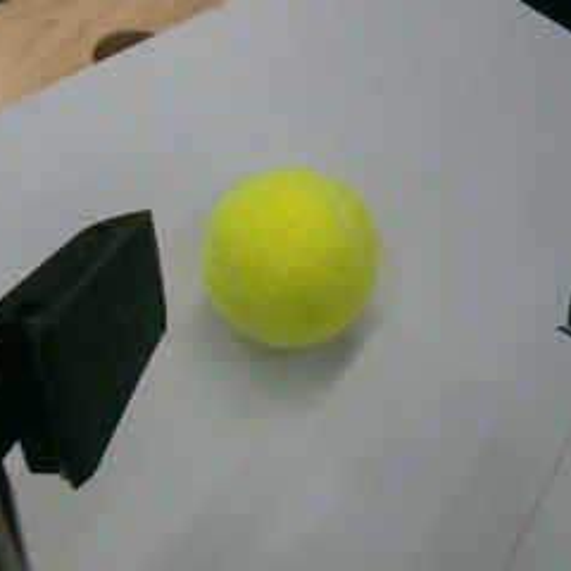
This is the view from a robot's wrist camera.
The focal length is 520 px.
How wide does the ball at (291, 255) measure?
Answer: around 0.062 meters
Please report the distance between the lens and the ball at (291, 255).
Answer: around 0.167 meters
